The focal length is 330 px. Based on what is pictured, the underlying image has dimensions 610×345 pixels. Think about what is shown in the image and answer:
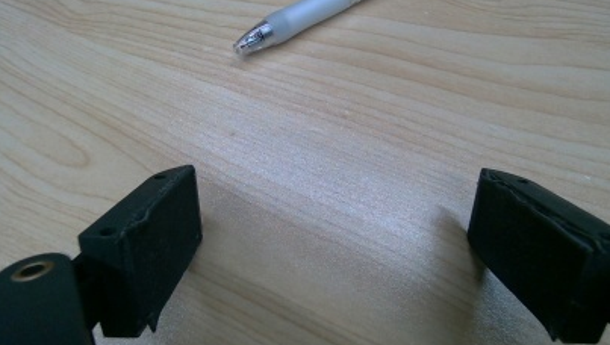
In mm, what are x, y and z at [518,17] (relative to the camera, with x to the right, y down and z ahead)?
(96, -70, 147)

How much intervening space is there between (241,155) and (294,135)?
0.79 inches

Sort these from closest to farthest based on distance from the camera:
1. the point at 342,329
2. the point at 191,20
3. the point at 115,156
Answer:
the point at 342,329 < the point at 115,156 < the point at 191,20

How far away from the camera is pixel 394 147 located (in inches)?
4.56

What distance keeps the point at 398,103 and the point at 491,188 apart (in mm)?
54

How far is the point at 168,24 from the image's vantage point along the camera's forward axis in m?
0.144

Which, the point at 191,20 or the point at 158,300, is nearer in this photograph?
the point at 158,300

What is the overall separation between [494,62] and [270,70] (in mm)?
92

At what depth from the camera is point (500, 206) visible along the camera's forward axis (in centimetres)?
7.7

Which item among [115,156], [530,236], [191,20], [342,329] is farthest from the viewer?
[191,20]

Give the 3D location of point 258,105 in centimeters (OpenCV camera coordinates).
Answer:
(-1.8, -2.5, 12.4)

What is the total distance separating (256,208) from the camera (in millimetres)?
106

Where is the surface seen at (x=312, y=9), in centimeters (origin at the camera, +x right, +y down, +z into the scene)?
(0.3, -6.7, 13.6)

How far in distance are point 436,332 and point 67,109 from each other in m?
0.147

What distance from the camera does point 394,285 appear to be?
95 millimetres

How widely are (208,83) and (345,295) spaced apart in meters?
0.093

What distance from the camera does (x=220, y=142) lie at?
0.117m

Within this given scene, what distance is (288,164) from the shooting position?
0.113m

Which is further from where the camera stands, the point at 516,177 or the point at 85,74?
the point at 85,74

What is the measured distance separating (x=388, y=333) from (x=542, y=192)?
53mm

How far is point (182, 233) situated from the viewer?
8.0 centimetres

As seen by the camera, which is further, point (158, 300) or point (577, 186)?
point (577, 186)

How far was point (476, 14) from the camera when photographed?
0.147 metres
